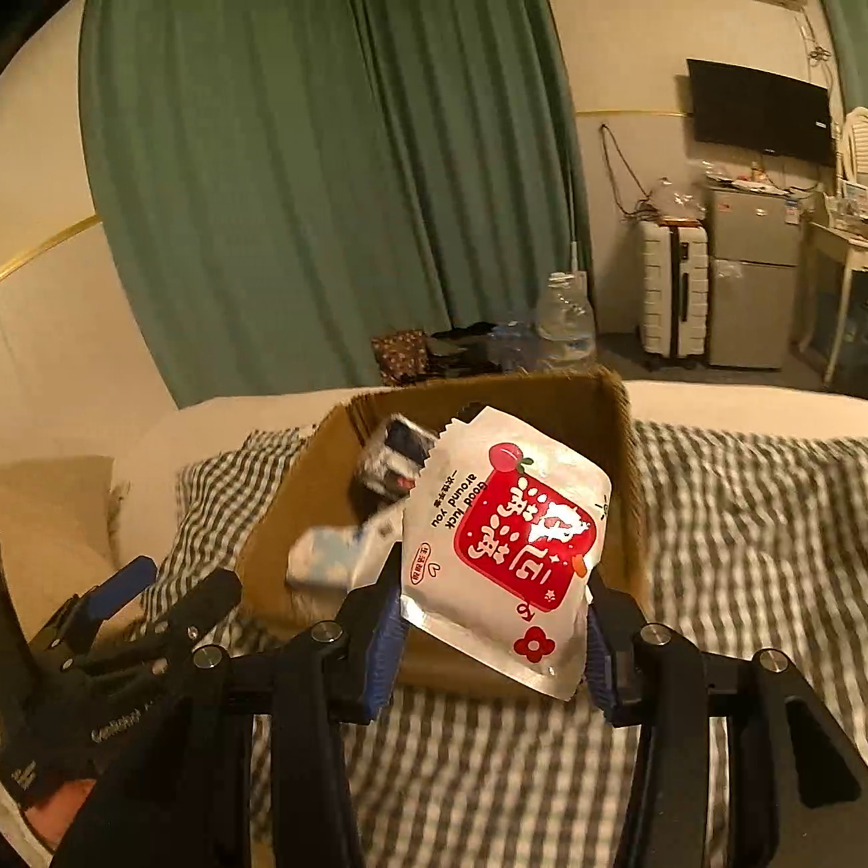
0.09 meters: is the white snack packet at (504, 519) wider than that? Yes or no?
No.
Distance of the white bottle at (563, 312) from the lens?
153.2 centimeters.
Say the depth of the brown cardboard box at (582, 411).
35.3 centimeters.
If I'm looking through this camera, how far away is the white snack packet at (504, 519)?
10.1 centimeters.
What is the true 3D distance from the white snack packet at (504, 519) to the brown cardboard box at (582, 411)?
26.8 centimeters.
